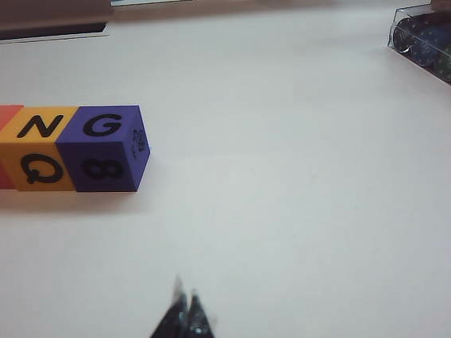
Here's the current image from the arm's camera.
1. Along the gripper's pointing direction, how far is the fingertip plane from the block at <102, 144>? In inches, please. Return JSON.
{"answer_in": 6.7}
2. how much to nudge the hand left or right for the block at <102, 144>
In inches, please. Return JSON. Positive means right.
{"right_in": -3.2}
